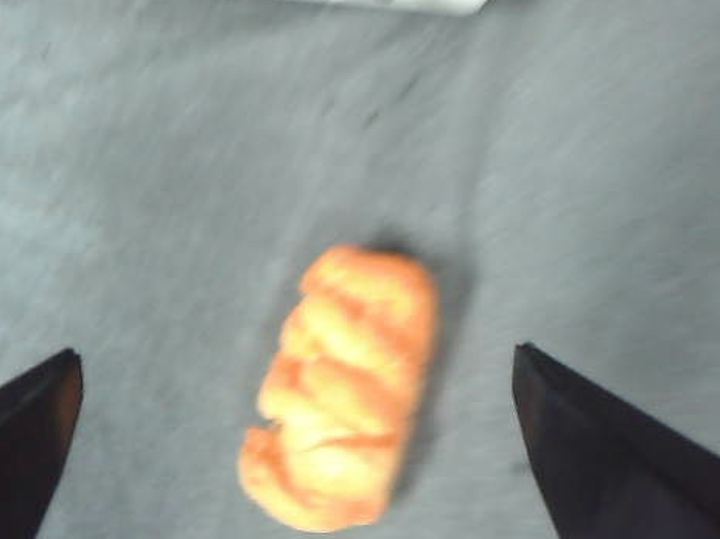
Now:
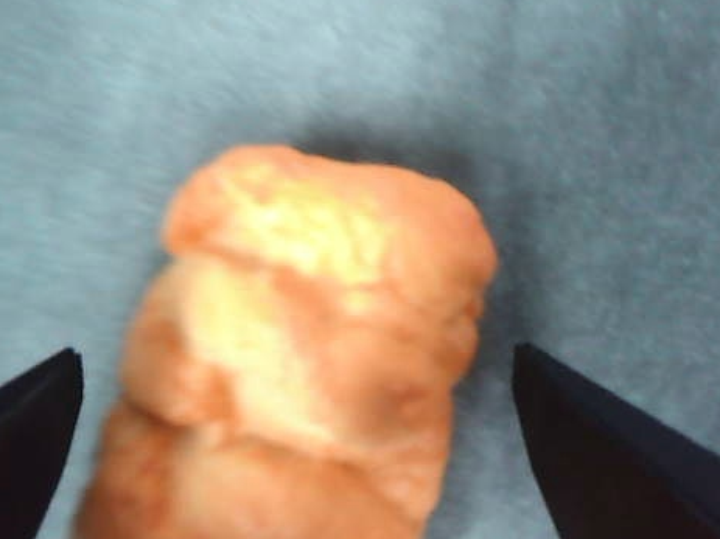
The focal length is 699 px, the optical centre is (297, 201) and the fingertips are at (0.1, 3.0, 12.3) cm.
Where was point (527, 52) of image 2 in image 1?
[479, 210]
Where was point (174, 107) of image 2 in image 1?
[314, 232]
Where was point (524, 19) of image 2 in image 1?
[478, 195]
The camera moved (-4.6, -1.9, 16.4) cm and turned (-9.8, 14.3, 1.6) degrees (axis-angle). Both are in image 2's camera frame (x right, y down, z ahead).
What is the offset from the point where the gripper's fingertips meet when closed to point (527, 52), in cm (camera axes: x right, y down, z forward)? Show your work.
In image 1: (479, 210)
Lens distortion: small
With the camera's turn undone = (479, 210) rotated by (9.8, -14.3, -1.6) degrees = (300, 88)
Shift in x = 300 - 527 = -227 px
Pixels from centre = 300 - 297 = 3 px
Depth = (focal length × move right - pixels from centre × move ahead) / shift = (699 × (-4.6) - 3 × 16.4) / (-227) = (-3215.4 - 49.2) / (-227) = -3264.6 / (-227) = 14.4 cm
Right of the camera = (x - centre x) × depth / focal length = (527 - 297) × 14.4 / 699 = 4.7 cm
Down from the camera = (y - centre y) × depth / focal length = (52 - 201) × 14.4 / 699 = -3.1 cm
From the fingertips = (right, down, depth) - fingertips = (4.7, -3.1, 14.4) - (0.1, 3.0, 12.3) = (4.6, -6.1, 2.1) cm
Between the fingers? no
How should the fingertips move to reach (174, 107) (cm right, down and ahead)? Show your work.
In image 1: (314, 232)
Lens distortion: small
With the camera's turn undone = (314, 232) rotated by (9.8, -14.3, -1.6) degrees = (135, 113)
Shift in x = 135 - 174 = -39 px
Pixels from centre = 135 - 297 = -162 px
Depth = (focal length × move right - pixels from centre × move ahead) / shift = (699 × (-4.6) - (-162) × 16.4) / (-39) = (-3215.4 - (-2656.8)) / (-39) = -558.6 / (-39) = 14.3 cm
Right of the camera = (x - centre x) × depth / focal length = (174 - 297) × 14.3 / 699 = -2.5 cm
Down from the camera = (y - centre y) × depth / focal length = (107 - 201) × 14.3 / 699 = -1.9 cm
From the fingertips = (right, down, depth) - fingertips = (-2.5, -1.9, 14.3) - (0.1, 3.0, 12.3) = (-2.6, -4.9, 2.0) cm
Between the fingers? no
